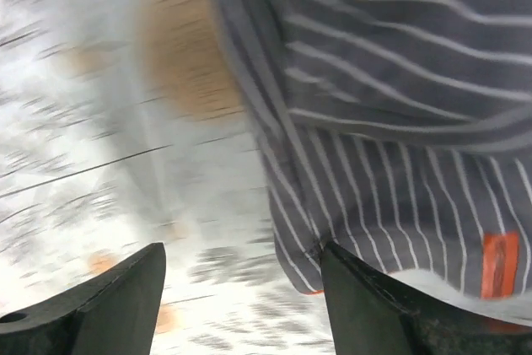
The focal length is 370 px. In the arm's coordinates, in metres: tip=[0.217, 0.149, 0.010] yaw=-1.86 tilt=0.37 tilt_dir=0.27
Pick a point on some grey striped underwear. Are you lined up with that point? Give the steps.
Grey striped underwear: at (420, 99)
Spot straight below the gripper: (246, 238)
Offset right in the picture ≈ 0.054 m
Offset up in the picture ≈ 0.063 m
Picture right, in the arm's axes = (cos(yaw), sin(yaw)) = (cos(-1.86), sin(-1.86)) = (-0.285, -0.958)
Picture up, in the arm's axes = (-sin(yaw), cos(yaw)) = (0.958, -0.285)
Move = offset right * picture right + offset up * picture up = 0.054 * (-0.285, -0.958) + 0.063 * (0.958, -0.285) = (0.045, -0.070) m
Target = tip + move = (0.217, 0.149) + (0.045, -0.070) = (0.262, 0.079) m
Distance to move = sqrt(0.045^2 + (-0.070)^2) = 0.083 m
Lined up (within 0.02 m)? 0.083 >= 0.02, so no
